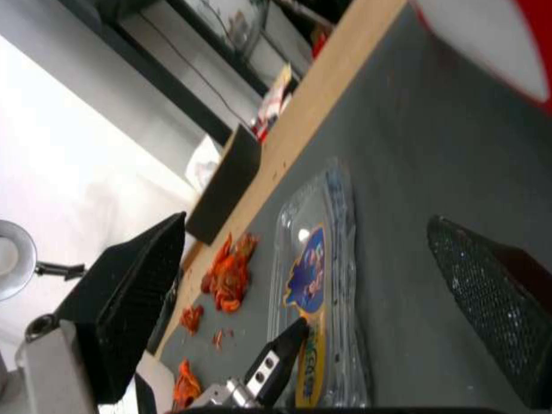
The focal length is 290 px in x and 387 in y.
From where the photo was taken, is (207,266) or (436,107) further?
(207,266)

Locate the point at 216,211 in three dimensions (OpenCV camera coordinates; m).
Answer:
(-0.144, 0.010, 0.705)

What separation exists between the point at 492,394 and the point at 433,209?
100 millimetres

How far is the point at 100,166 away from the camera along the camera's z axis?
782mm

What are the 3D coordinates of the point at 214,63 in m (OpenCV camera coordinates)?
(-0.252, -0.439, 1.187)

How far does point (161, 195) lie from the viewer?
2.533 ft

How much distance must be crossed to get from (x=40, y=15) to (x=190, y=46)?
18.28 inches

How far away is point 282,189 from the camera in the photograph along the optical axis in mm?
490

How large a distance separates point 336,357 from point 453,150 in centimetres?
14.8

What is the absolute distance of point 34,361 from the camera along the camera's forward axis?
61 millimetres

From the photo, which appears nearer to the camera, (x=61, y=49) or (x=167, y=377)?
(x=167, y=377)

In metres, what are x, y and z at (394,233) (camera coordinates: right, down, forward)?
(0.098, 0.017, 0.237)

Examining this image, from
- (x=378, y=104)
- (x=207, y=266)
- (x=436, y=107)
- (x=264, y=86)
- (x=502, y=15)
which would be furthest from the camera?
(x=264, y=86)

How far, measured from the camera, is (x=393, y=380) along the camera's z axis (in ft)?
0.609

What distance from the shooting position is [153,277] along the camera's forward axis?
0.303ft

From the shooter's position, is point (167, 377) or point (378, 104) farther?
point (167, 377)

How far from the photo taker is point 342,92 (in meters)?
0.442

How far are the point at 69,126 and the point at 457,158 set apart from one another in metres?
0.841

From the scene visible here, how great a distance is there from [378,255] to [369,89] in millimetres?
198

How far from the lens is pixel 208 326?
514mm

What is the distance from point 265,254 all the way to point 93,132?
1.870 ft

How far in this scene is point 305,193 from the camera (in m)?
0.351

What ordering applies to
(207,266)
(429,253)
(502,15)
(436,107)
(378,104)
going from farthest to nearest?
(207,266), (378,104), (436,107), (429,253), (502,15)
